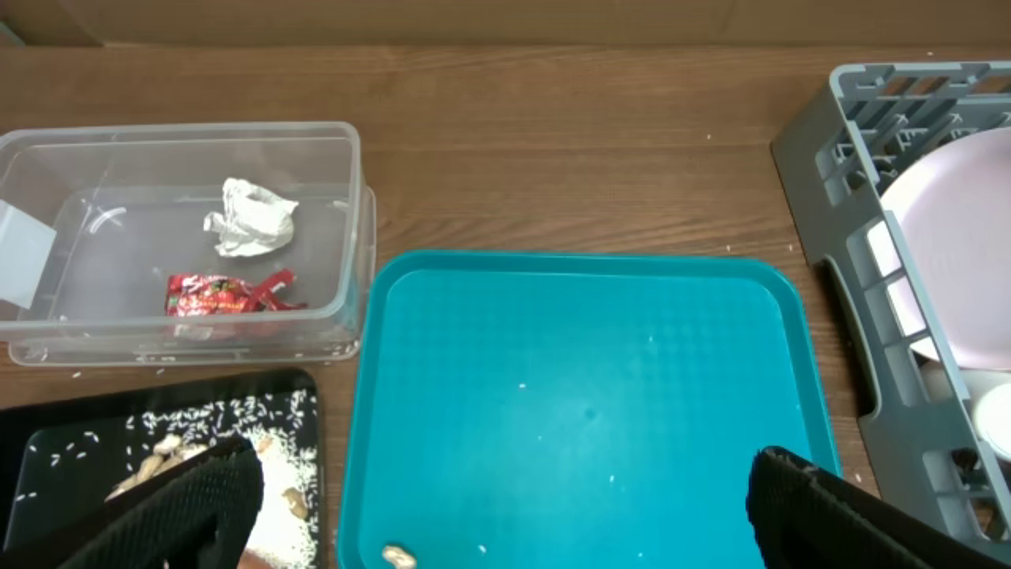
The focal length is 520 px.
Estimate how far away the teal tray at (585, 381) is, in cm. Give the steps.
Actual size ≈ 41.1 cm
Opposite edges: (354, 410), (825, 410)
Size in pixels = 825 - 354 = 471 px
Depth = focal length · actual size / size in pixels = 520 · 41.1 / 471 = 45.4 cm
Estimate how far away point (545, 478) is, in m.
0.429
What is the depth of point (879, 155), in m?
0.558
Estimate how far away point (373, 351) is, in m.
0.464
